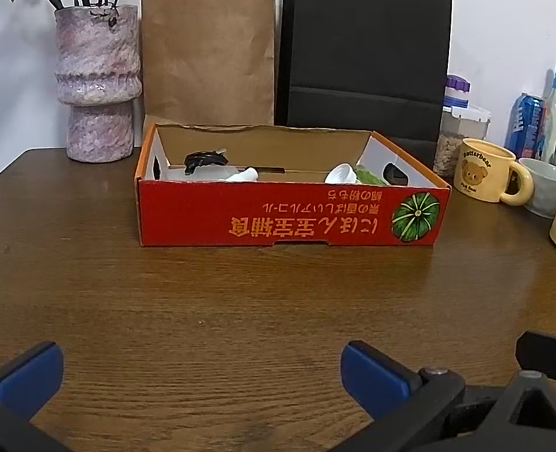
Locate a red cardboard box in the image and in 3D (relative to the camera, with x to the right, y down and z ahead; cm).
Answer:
(293, 221), at (1.6, -0.4, 42.9)

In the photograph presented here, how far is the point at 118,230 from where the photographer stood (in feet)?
1.440

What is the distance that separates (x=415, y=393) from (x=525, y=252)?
19.74 inches

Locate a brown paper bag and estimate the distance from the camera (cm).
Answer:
[209,58], 62.1 cm

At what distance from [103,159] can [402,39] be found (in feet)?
1.609

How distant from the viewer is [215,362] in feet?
0.938

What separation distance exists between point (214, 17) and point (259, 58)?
0.094m

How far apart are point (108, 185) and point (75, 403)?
0.371 m

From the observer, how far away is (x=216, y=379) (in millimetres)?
272

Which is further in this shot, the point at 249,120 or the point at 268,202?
the point at 249,120

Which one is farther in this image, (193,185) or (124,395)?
(193,185)

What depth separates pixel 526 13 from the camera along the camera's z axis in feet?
2.322

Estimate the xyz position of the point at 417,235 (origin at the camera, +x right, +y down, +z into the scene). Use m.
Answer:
(0.156, 0.010, 0.469)

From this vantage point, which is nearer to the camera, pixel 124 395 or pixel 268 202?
pixel 124 395

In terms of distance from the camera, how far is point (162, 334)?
12.04 inches

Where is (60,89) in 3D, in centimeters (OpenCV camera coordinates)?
(-31.1, -20.5, 56.0)

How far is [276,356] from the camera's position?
299 millimetres

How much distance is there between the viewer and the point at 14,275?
13.41 inches

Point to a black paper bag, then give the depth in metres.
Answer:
[366,49], 0.602 metres

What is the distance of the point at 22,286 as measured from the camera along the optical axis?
0.329 meters
